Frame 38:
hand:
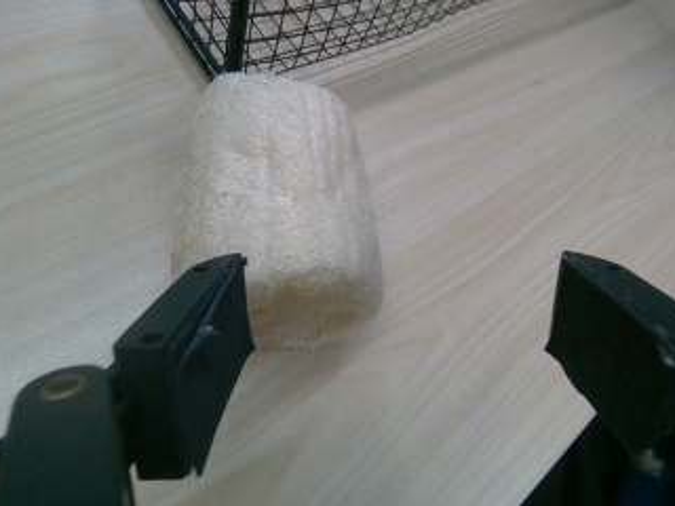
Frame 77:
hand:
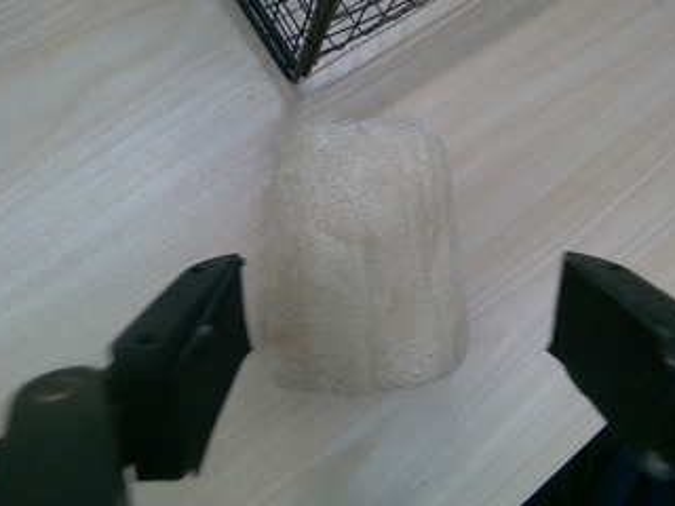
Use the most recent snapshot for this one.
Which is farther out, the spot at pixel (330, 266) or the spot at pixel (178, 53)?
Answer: Seen from the camera, of the spot at pixel (330, 266) and the spot at pixel (178, 53) the further one is the spot at pixel (178, 53).
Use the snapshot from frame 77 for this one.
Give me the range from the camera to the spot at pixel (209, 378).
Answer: The distance from the camera to the spot at pixel (209, 378) is 81 mm.
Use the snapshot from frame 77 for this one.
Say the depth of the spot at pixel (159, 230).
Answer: The camera is separated from the spot at pixel (159, 230) by 170 mm.
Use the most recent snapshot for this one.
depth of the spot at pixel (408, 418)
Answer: The depth at the spot at pixel (408, 418) is 192 mm.
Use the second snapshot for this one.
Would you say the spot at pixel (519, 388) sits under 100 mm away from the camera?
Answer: no
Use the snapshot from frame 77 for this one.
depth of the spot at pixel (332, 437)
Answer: Along the camera's viewing axis, the spot at pixel (332, 437) is 185 mm out.
